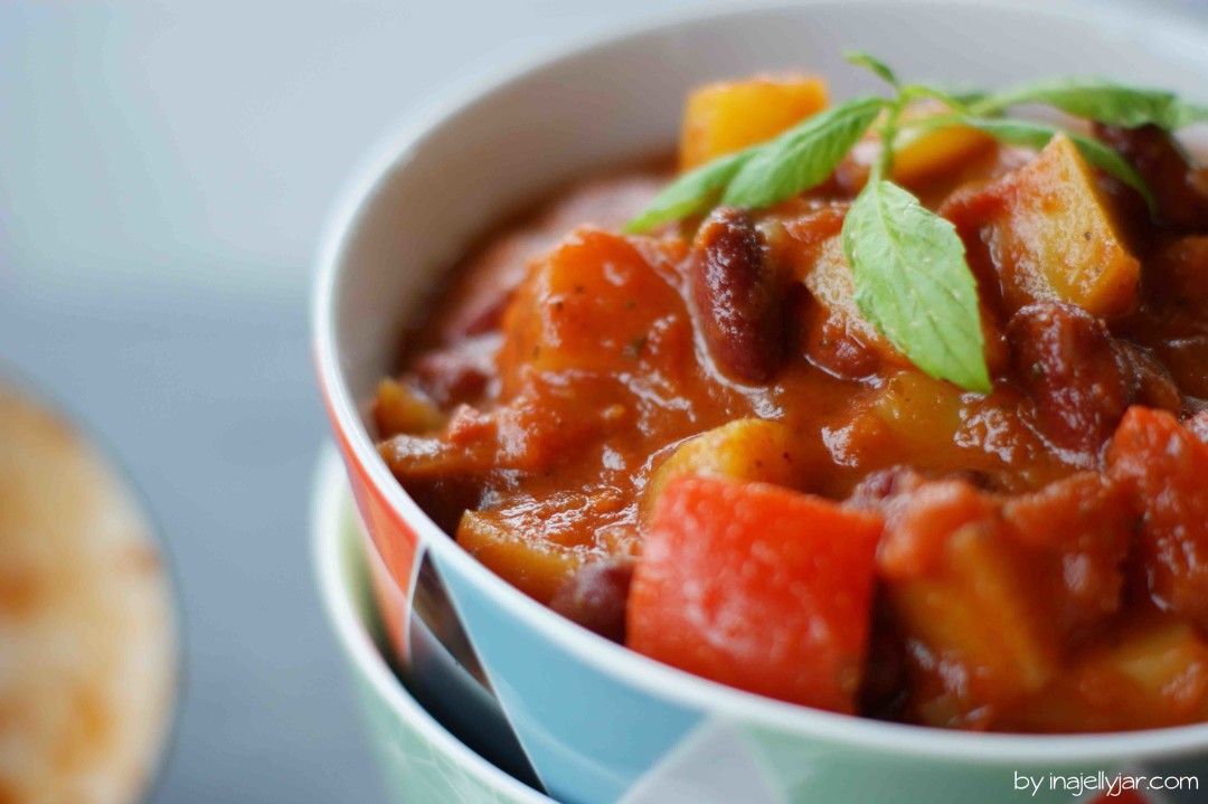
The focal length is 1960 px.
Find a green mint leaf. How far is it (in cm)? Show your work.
Pixel: (1093, 102)
Edge pixels: (984, 100), (1178, 109)
Span in the image = √((1178 − 984)² + (109 − 100)²) = 194 px
Physical span ≈ 2.0 cm
Depth = focal length × physical span / span in the image = 1960 × 2.0 / 194 = 20.2 cm
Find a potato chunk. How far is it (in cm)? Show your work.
Pixel: (963, 605)
Edge pixels: (926, 486), (994, 711)
Span in the image = √((994 − 926)² + (711 − 486)²) = 235 px
Physical span ≈ 1.9 cm
Depth = focal length × physical span / span in the image = 1960 × 1.9 / 235 = 15.8 cm
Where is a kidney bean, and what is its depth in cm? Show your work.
Pixel: (738, 298)
Edge pixels: (720, 208), (755, 381)
Span in the image = √((755 − 720)² + (381 − 208)²) = 177 px
Physical span ≈ 1.7 cm
Depth = focal length × physical span / span in the image = 1960 × 1.7 / 177 = 18.8 cm
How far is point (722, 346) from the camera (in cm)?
19.0
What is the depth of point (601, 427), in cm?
19.3
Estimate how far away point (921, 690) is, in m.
0.17
